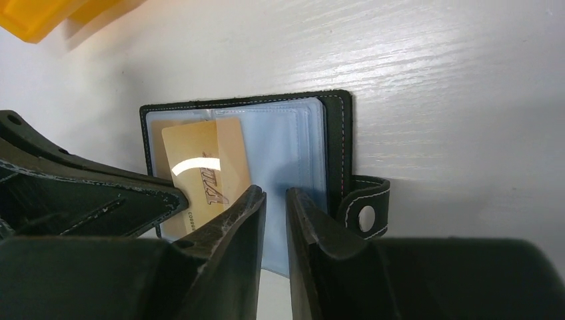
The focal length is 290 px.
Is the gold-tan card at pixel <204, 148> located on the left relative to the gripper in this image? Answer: yes
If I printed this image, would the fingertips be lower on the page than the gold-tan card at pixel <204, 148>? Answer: Yes.
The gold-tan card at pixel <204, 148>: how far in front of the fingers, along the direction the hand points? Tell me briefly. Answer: About 3.7 cm, forward only.
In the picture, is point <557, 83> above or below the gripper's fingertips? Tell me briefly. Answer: In the picture, point <557, 83> is above the gripper's fingertips.
